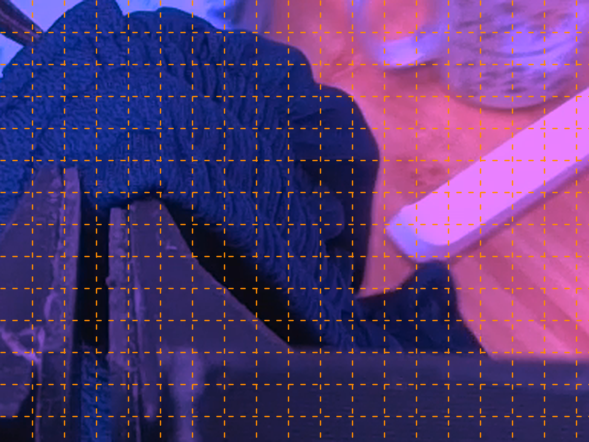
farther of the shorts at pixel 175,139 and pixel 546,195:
pixel 546,195
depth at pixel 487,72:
559 millimeters
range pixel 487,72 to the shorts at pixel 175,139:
438 millimeters
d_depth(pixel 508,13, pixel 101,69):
356 millimeters
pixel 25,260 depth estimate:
106 millimeters
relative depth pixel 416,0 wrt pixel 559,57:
96 millimeters
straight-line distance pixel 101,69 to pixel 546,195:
450 millimeters
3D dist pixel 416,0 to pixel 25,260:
569 millimeters
